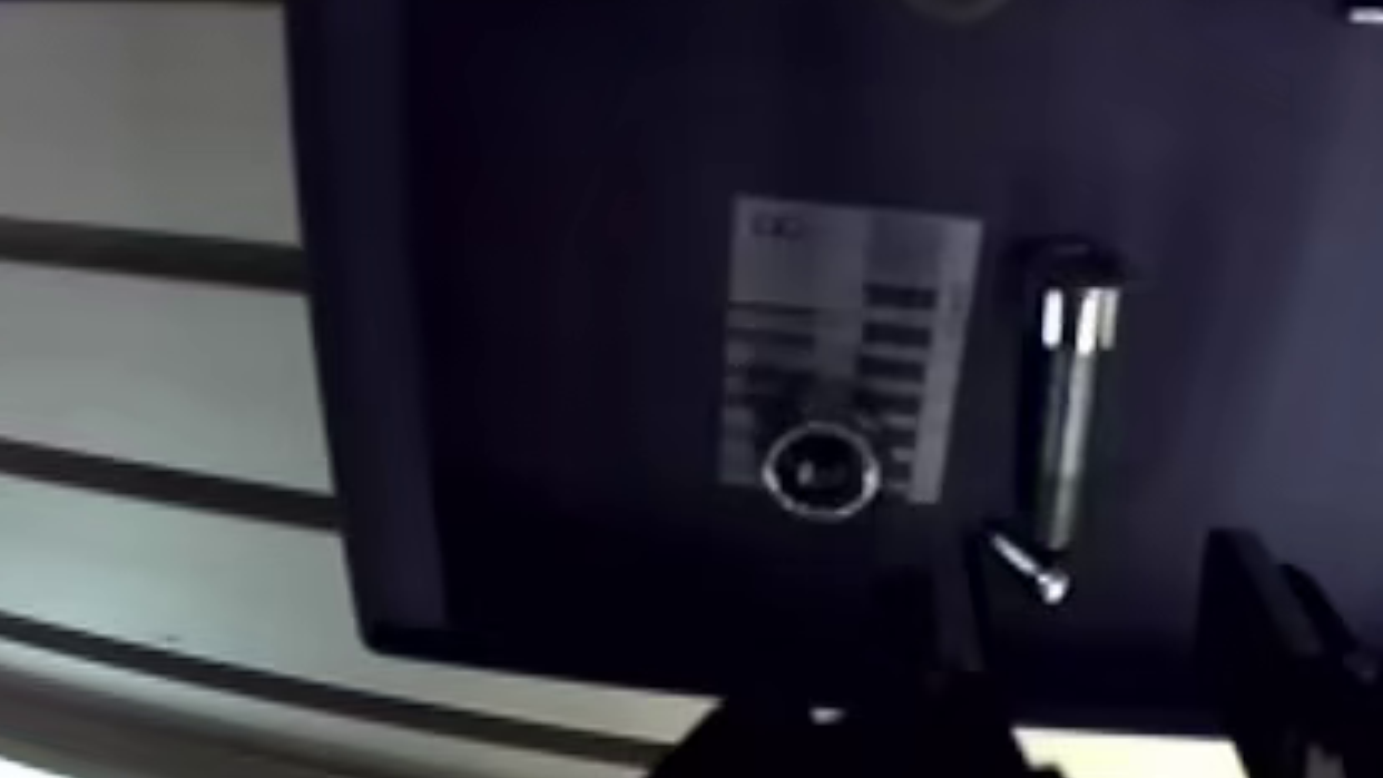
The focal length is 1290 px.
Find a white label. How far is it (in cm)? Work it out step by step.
Pixel: (846, 352)
Edges: (725, 341), (961, 361)
Span in the image = √((961 - 725)² + (361 - 341)²) = 237 px
Physical span ≈ 3.6 cm
Distance from the camera = focal length · physical span / span in the image = 1290 · 3.6 / 237 = 19.6 cm
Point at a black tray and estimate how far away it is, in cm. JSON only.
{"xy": [529, 181], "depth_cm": 18.2}
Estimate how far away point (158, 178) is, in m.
0.188
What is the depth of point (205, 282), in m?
0.200
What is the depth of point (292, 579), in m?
0.235
